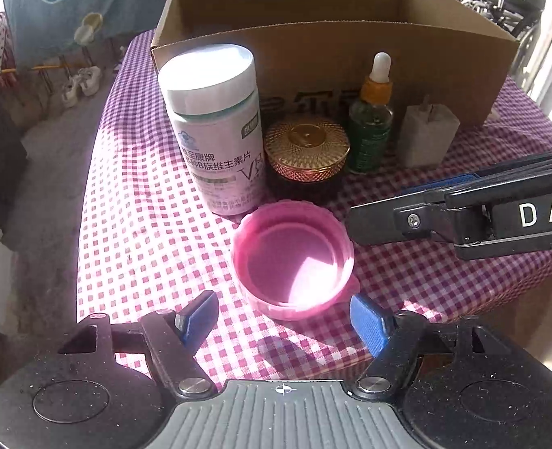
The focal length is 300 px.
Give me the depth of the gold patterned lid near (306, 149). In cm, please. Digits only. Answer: 18.3
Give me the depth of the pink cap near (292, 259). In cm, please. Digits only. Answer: 18.5
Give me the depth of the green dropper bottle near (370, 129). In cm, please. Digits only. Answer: 18.6
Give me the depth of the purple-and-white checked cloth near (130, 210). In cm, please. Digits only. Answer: 21.3
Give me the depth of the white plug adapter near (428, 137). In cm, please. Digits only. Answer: 19.8
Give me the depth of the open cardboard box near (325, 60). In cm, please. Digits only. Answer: 17.3
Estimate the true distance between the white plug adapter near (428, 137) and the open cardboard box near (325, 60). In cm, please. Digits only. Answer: 9.4
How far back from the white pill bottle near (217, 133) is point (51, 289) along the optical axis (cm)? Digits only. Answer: 51.7
